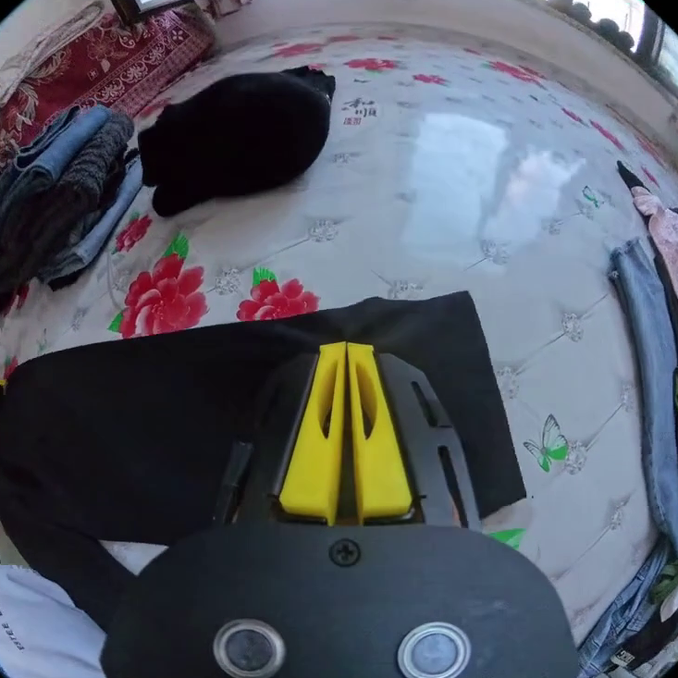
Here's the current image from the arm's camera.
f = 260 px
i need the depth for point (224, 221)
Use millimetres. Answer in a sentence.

Point (224, 221) appears at a camera distance of 349 millimetres.

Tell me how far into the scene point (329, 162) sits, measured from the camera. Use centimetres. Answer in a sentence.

From the viewpoint of this photo, point (329, 162) is 37.0 centimetres away.

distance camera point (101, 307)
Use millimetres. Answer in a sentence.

Along the camera's viewing axis, point (101, 307) is 332 millimetres out.

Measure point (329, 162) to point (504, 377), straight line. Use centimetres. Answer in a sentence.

In the real scene, point (329, 162) and point (504, 377) are separated by 39.7 centimetres, point to point.

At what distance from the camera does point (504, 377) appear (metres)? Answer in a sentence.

Relative to the camera, point (504, 377) sits at a depth of 0.245 metres.

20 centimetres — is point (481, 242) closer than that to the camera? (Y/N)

N

